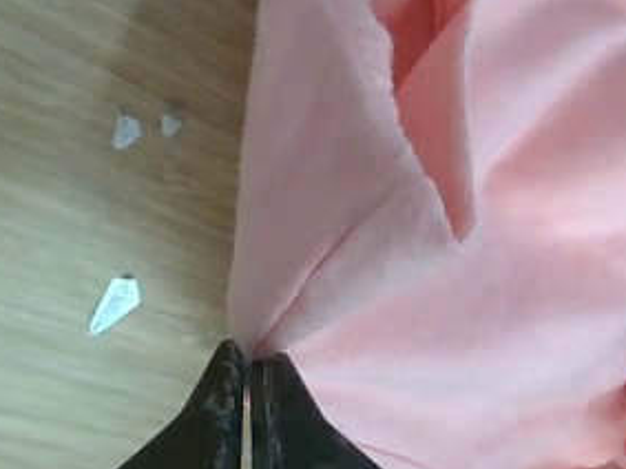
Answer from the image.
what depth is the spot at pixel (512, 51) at 24.0 cm
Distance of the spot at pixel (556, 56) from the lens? 24.4 cm
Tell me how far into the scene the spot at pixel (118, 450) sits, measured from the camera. 21.7 cm
